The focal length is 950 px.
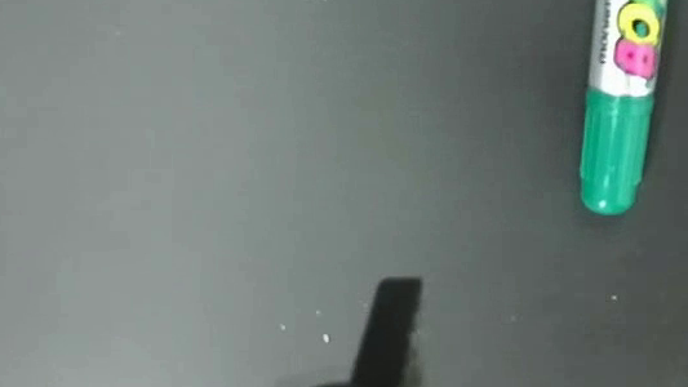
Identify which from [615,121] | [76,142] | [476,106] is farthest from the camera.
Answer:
[76,142]

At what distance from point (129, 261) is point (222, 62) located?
0.065 m

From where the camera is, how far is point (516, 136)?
25.4 centimetres

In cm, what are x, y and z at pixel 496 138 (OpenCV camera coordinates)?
(4.1, -1.5, 25.5)

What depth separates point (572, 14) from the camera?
24.1 centimetres

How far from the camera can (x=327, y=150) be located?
263 millimetres

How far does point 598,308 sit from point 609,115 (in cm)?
6.4

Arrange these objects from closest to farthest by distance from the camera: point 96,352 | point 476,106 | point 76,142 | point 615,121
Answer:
1. point 615,121
2. point 476,106
3. point 76,142
4. point 96,352

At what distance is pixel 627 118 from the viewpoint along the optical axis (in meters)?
0.231

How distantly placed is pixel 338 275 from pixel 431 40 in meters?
0.073

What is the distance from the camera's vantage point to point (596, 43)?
23.0cm

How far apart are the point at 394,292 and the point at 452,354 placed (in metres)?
0.137

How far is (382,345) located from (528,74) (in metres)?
0.133

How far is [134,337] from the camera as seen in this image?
29.1cm

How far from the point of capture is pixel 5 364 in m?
0.301

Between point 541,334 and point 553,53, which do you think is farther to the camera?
point 541,334

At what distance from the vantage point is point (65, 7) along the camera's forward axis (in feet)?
0.858

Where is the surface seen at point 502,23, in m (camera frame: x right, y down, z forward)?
(0.041, -0.044, 0.244)

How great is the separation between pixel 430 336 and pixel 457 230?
1.36 inches

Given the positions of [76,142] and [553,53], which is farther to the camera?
[76,142]

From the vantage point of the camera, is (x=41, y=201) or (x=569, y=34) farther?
(x=41, y=201)

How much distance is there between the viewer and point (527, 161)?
256 mm

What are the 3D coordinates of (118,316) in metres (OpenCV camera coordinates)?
(-0.064, 0.036, 0.290)
